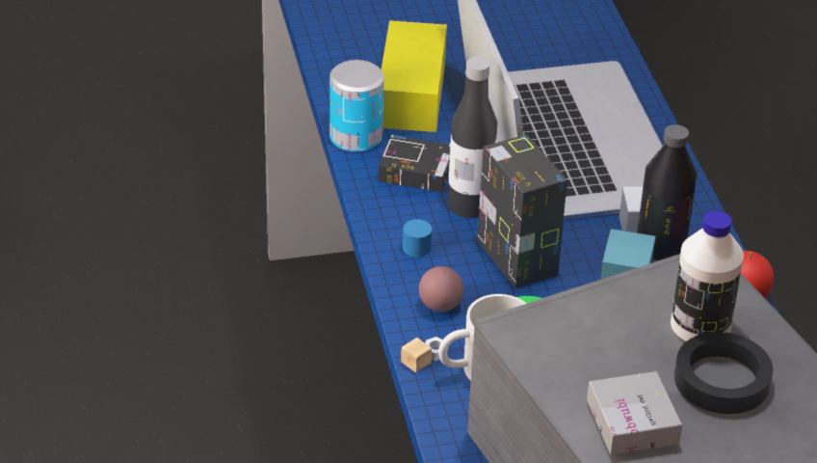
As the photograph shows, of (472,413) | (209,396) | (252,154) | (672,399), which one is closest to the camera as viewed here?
(672,399)

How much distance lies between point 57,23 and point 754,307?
223.0cm

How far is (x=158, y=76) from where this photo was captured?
400.0 cm

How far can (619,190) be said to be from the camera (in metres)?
2.71

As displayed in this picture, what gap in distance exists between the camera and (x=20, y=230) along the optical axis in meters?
3.62

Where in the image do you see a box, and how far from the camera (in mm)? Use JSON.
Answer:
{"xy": [634, 413], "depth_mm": 2102}

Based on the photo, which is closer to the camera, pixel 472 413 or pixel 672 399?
pixel 672 399

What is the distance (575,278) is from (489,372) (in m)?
0.37

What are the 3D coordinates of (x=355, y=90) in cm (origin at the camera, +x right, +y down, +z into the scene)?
(-7.1, -19.2, 270.5)

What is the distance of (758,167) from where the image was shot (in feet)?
12.54

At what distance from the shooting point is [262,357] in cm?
337.7

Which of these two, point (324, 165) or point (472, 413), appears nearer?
point (472, 413)

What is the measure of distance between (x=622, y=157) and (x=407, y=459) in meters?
0.71

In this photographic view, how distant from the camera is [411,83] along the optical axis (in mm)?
2790

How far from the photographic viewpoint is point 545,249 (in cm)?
254.2

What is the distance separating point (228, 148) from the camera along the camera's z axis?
3824mm

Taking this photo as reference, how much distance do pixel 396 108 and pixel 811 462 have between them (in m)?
0.93

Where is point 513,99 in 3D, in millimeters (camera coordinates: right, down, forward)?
(134, -166, 2521)
